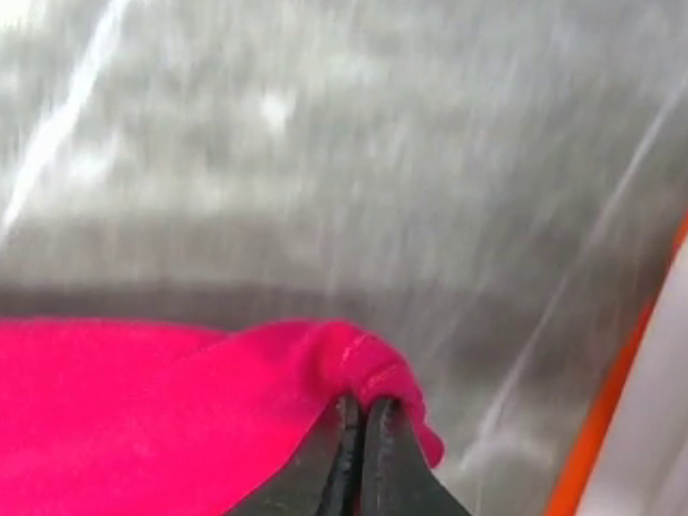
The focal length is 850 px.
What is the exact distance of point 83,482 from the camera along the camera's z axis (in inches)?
7.22

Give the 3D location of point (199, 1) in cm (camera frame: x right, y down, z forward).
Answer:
(-2.8, -5.0, 17.1)

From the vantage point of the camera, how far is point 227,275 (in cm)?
18.7

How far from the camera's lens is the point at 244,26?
174 millimetres

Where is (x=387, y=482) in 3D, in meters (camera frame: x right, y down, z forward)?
(0.005, 0.027, 0.100)

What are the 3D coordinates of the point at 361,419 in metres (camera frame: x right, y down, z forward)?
(0.003, 0.025, 0.129)

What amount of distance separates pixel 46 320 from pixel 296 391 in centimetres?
5.5

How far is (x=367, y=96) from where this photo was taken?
0.181m

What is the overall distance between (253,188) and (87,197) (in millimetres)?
34

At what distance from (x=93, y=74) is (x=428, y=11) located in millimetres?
68

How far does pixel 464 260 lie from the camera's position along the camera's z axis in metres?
0.193

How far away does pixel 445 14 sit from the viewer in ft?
0.585

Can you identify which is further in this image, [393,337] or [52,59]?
[393,337]

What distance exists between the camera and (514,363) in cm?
20.2

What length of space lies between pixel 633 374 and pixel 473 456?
1.94 inches

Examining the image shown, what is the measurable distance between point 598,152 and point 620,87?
0.58 inches

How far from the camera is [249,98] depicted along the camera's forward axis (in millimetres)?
178

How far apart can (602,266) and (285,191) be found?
0.252 feet

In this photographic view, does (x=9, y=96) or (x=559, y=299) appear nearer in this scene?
(x=9, y=96)

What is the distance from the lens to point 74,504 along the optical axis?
0.604 ft
